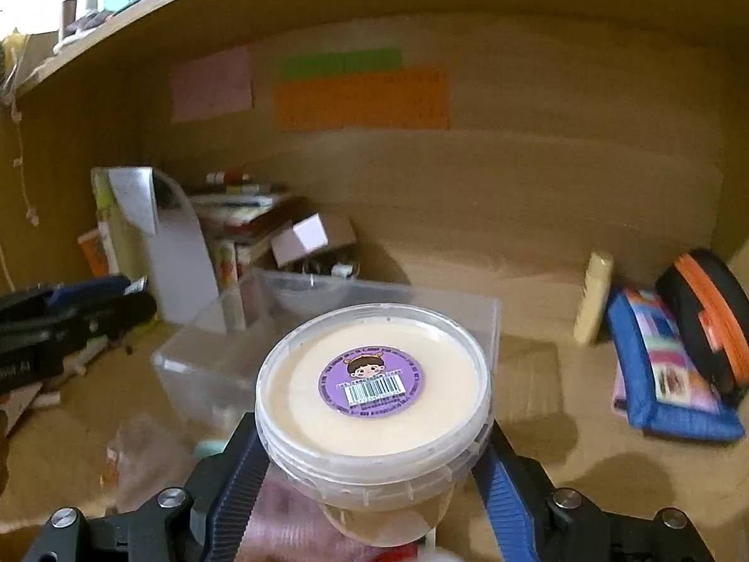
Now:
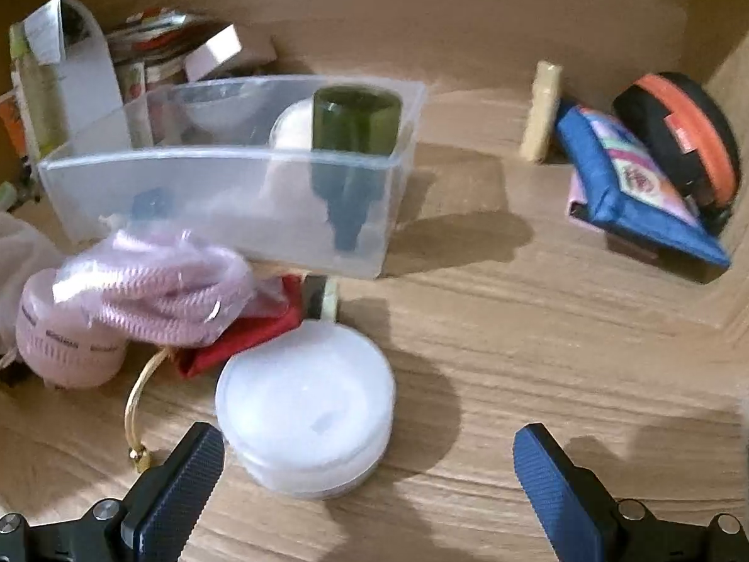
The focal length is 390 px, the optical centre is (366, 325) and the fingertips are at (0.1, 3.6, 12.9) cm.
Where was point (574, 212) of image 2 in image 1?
[617, 405]
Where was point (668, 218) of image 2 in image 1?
[693, 413]
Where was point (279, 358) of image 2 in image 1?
out of view
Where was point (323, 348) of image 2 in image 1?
out of view
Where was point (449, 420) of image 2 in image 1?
out of view
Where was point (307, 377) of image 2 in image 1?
out of view
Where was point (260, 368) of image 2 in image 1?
out of view
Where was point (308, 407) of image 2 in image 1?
out of view
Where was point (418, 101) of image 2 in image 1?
[495, 325]
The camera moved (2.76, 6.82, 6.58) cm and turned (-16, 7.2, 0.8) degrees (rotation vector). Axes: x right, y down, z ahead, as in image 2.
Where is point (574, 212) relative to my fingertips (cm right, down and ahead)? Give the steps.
Same point in image 1: (617, 405)
Lens distortion: too large to triangulate
Depth ≈ 25.9 cm
Right of the camera ≈ 15.9 cm
Down from the camera ≈ -8.6 cm
Offset = (right, down, depth) - fingertips = (15.9, -8.6, 25.9) - (0.1, 3.6, 12.9) = (15.8, -12.2, 13.0) cm
Between the fingers? no
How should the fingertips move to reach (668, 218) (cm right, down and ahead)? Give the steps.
Same point in image 1: (693, 413)
Lens distortion: too large to triangulate
Depth ≈ 19.3 cm
Right of the camera ≈ 20.0 cm
Down from the camera ≈ -7.0 cm
Offset = (right, down, depth) - fingertips = (20.0, -7.0, 19.3) - (0.1, 3.6, 12.9) = (19.9, -10.6, 6.4) cm
Between the fingers? no
